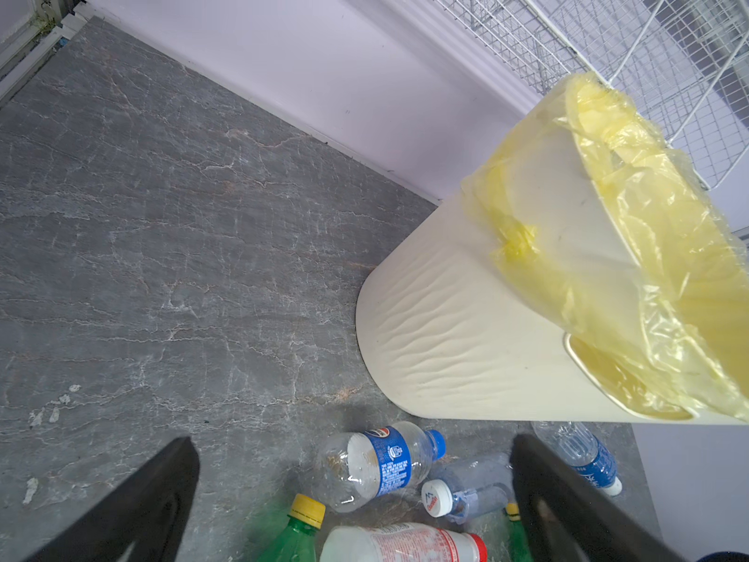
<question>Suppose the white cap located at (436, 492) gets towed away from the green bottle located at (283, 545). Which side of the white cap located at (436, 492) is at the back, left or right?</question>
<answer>Left.</answer>
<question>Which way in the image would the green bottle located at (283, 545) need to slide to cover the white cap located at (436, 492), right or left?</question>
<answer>Right.</answer>
